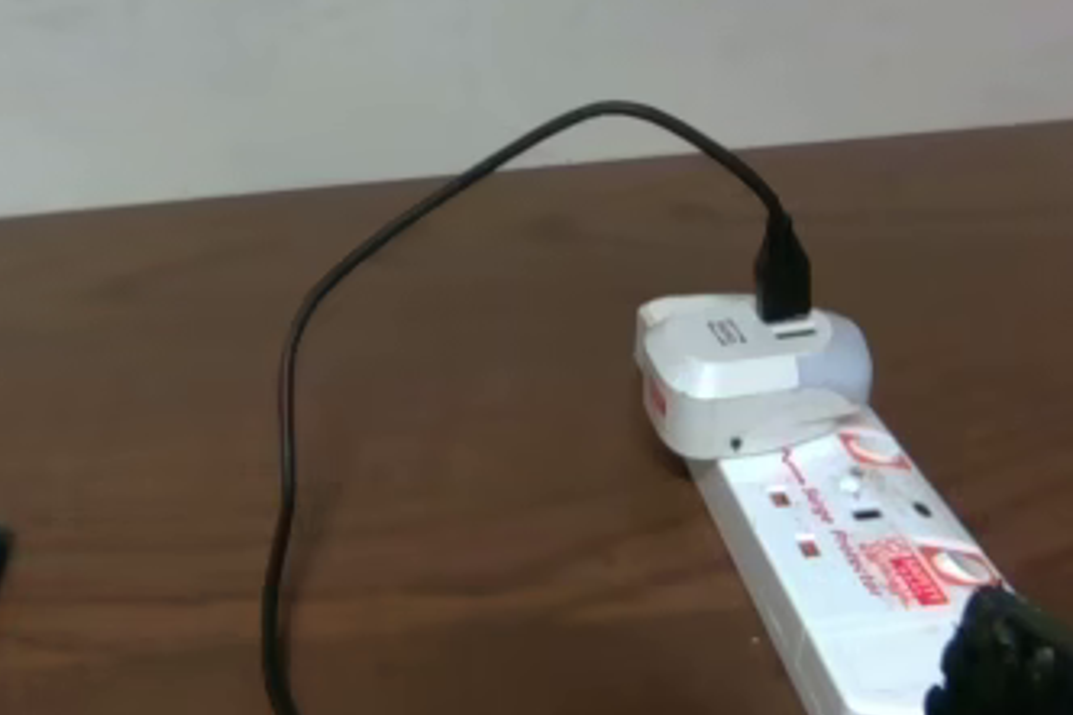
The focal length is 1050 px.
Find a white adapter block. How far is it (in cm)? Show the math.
Position in the image: (864, 567)
Opposite edges: (775, 638), (973, 542)
Span in pixels = √((973 − 775)² + (638 − 542)²) = 220 px
Physical span ≈ 6.5 cm
Depth = focal length × physical span ÷ span in pixels = 1050 × 6.5 ÷ 220 = 31.0 cm
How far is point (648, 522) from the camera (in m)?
0.354
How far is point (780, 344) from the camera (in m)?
0.335
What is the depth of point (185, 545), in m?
0.365
